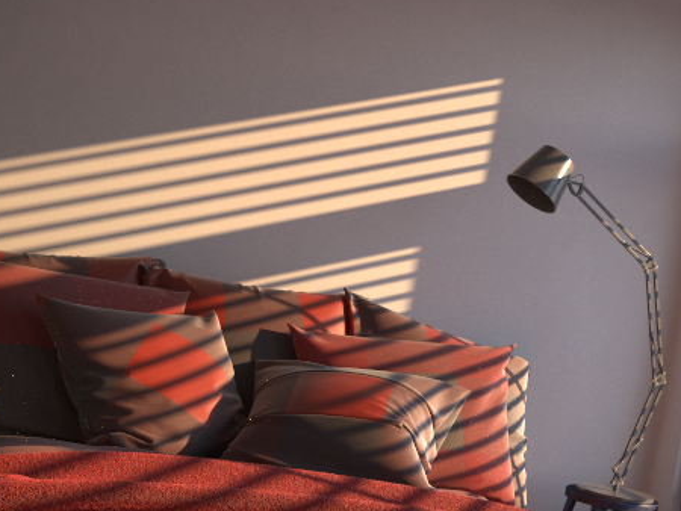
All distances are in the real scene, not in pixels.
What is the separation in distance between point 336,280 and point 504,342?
668 millimetres

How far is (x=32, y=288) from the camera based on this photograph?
3975 millimetres

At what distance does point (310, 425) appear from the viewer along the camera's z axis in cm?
370

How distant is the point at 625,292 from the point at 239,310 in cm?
154

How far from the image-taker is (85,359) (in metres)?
3.77

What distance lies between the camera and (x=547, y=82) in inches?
193

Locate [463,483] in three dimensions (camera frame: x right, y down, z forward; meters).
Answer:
(0.37, 0.68, 3.99)

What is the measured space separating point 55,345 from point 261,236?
3.47ft

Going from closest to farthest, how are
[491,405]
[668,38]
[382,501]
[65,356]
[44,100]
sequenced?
[382,501]
[65,356]
[491,405]
[44,100]
[668,38]

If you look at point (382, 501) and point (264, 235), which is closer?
point (382, 501)

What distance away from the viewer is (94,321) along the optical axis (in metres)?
3.84

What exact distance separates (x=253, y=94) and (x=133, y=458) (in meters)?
1.94

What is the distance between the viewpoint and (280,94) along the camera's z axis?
15.4ft

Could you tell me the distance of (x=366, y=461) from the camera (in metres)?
3.63

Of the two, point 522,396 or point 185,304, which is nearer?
point 185,304

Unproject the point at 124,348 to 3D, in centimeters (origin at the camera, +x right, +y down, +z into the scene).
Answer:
(-59, 26, 381)

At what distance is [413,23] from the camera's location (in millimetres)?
4778

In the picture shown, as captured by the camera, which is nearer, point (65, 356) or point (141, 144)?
point (65, 356)

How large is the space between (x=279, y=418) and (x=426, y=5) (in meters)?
1.75

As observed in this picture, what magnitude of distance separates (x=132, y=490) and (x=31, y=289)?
147 cm

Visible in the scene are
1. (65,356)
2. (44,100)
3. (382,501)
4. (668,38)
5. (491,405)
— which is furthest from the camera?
(668,38)

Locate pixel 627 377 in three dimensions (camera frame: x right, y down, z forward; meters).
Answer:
(1.09, 0.46, 5.01)

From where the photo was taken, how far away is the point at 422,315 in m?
4.82
